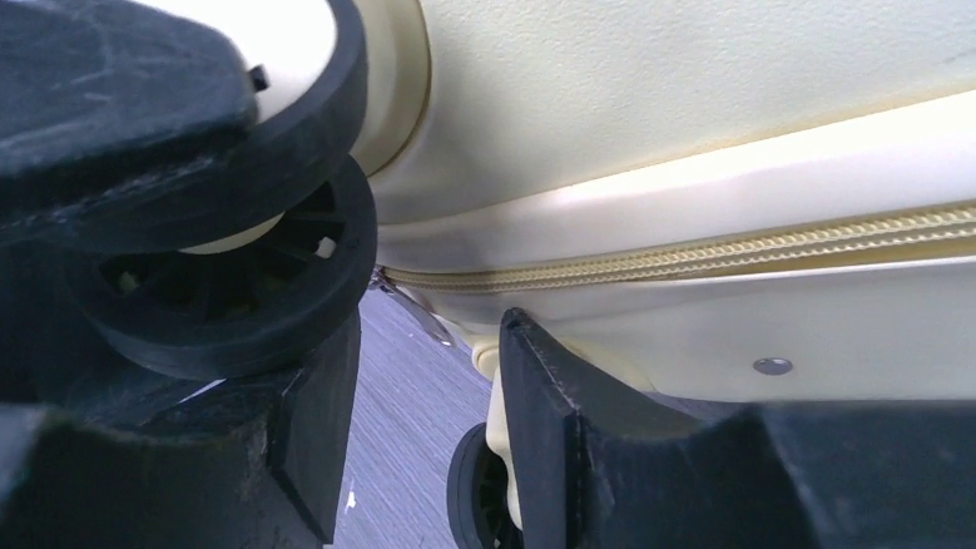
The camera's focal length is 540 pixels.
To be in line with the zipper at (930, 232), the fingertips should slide 93 mm right.
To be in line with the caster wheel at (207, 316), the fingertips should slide 36 mm left.
